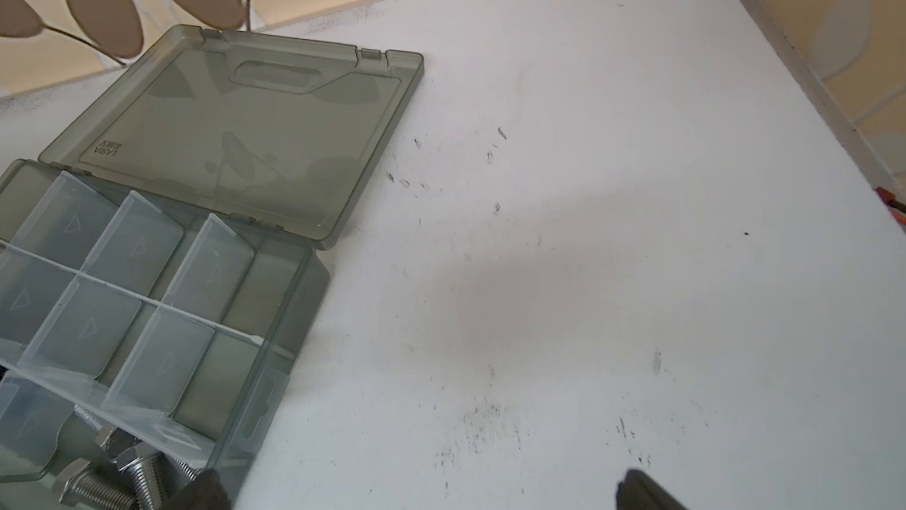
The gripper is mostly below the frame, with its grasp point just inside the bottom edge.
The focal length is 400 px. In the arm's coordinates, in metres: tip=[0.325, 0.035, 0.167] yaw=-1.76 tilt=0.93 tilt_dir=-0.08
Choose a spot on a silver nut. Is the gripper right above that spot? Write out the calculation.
Silver nut: pixel (62, 489)
Where the gripper would land: (458, 481)
Offset right in the picture ≈ -0.244 m
Offset up in the picture ≈ -0.003 m
Picture right, in the arm's axes = (cos(yaw), sin(yaw)) = (cos(-1.76), sin(-1.76)) = (-0.188, -0.982)
Picture up, in the arm's axes = (-sin(yaw), cos(yaw)) = (0.982, -0.188)
Move = offset right × picture right + offset up × picture up = -0.244 × (-0.188, -0.982) + (-0.003) × (0.982, -0.188) = (0.043, 0.240) m
Target = tip + move = (0.325, 0.035) + (0.043, 0.240) = (0.368, 0.275) m
Distance to move = √(0.043² + 0.240²) = 0.244 m
Lined up (within 0.02 m)? 0.244 ≥ 0.02, so no
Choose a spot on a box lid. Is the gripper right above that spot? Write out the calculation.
Box lid: pixel (246, 123)
Where the gripper would land: (458, 481)
Offset right in the picture ≈ -0.186 m
Offset up in the picture ≈ 0.282 m
Picture right, in the arm's axes = (cos(yaw), sin(yaw)) = (cos(-1.76), sin(-1.76)) = (-0.188, -0.982)
Picture up, in the arm's axes = (-sin(yaw), cos(yaw)) = (0.982, -0.188)
Move = offset right × picture right + offset up × picture up = -0.186 × (-0.188, -0.982) + 0.282 × (0.982, -0.188) = (0.312, 0.130) m
Target = tip + move = (0.325, 0.035) + (0.312, 0.130) = (0.637, 0.165) m
Distance to move = √(0.312² + 0.130²) = 0.338 m
Lined up (within 0.02 m)? 0.338 ≥ 0.02, so no
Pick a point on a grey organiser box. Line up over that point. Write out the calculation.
Grey organiser box: pixel (120, 293)
Where the gripper would land: (458, 481)
Offset right in the picture ≈ -0.242 m
Offset up in the picture ≈ 0.117 m
Picture right, in the arm's axes = (cos(yaw), sin(yaw)) = (cos(-1.76), sin(-1.76)) = (-0.188, -0.982)
Picture up, in the arm's axes = (-sin(yaw), cos(yaw)) = (0.982, -0.188)
Move = offset right × picture right + offset up × picture up = -0.242 × (-0.188, -0.982) + 0.117 × (0.982, -0.188) = (0.160, 0.216) m
Target = tip + move = (0.325, 0.035) + (0.160, 0.216) = (0.485, 0.251) m
Distance to move = √(0.160² + 0.216²) = 0.269 m
Lined up before moving (within 0.02 m)? 0.269 ≥ 0.02, so no
